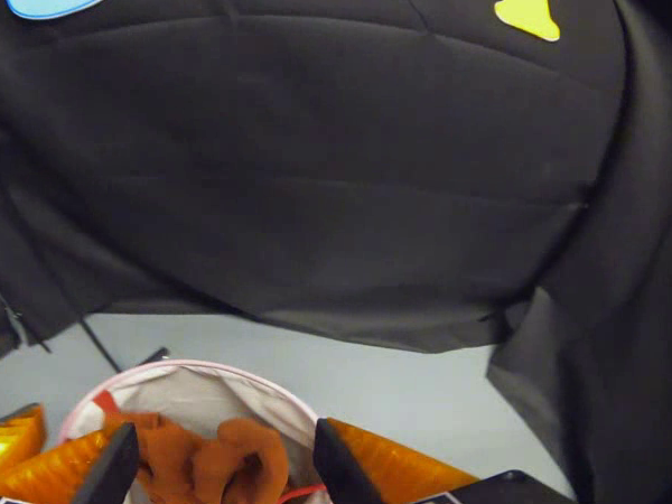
Question: depth of the surface at column 180, row 234
Answer: The camera is 0.739 m from the surface at column 180, row 234.

Question: depth of the surface at column 362, row 12
Answer: The camera is 0.452 m from the surface at column 362, row 12.

Question: depth of the surface at column 56, row 67
Answer: The camera is 0.421 m from the surface at column 56, row 67.

Question: depth of the surface at column 179, row 273
Answer: The camera is 0.829 m from the surface at column 179, row 273.

Question: depth of the surface at column 74, row 494
Answer: The camera is 0.063 m from the surface at column 74, row 494.

Question: depth of the surface at column 53, row 55
Answer: The camera is 0.401 m from the surface at column 53, row 55.

Question: Report the point-to-point distance between the surface at column 454, row 420 and the surface at column 180, row 234.
Answer: Somewhere around 0.980 m.

